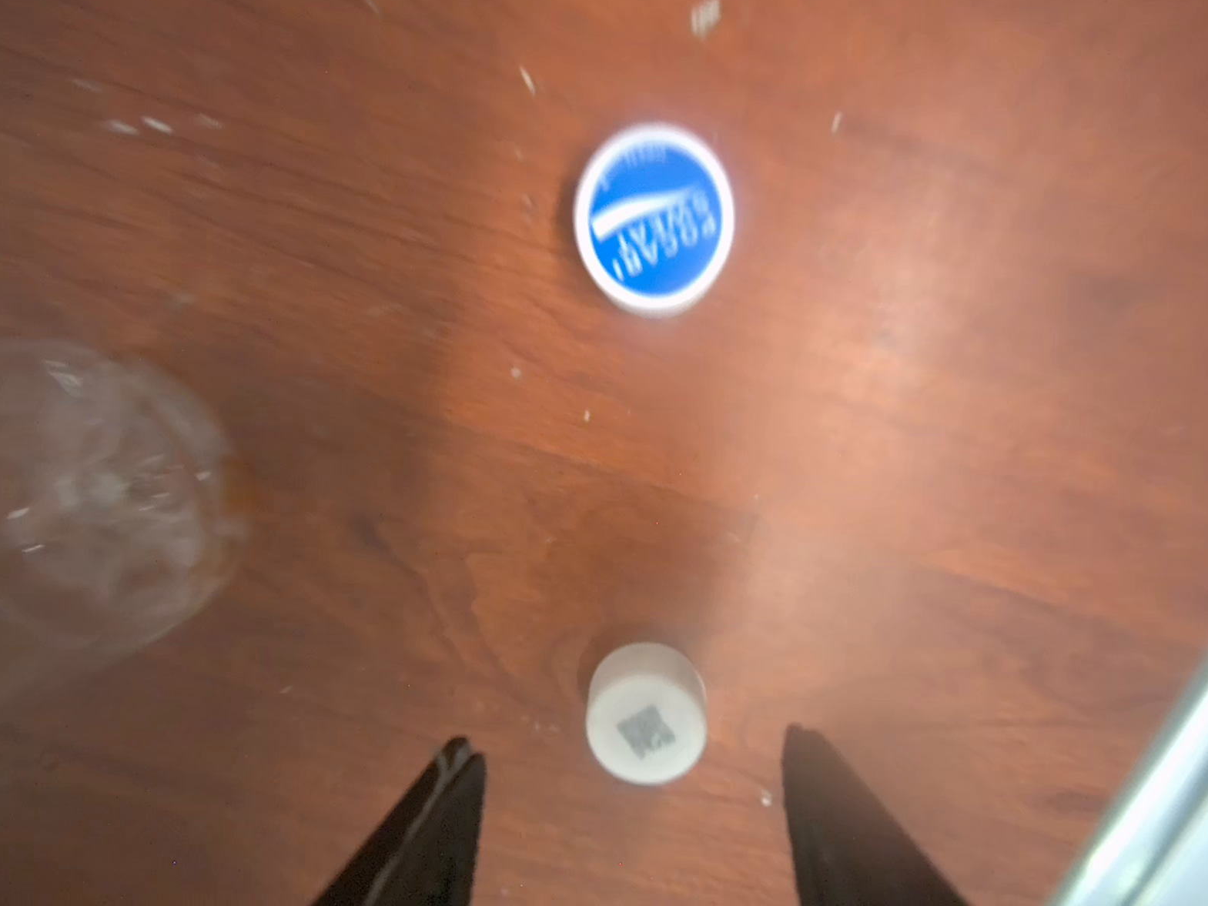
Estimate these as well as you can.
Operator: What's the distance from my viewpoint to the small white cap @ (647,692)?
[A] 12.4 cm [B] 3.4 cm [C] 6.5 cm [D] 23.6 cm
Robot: A
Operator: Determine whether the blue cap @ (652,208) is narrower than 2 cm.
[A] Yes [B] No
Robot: B
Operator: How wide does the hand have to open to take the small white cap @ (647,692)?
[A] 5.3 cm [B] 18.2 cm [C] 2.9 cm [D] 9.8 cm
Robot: C
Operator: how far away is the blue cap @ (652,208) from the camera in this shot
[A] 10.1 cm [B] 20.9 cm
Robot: A
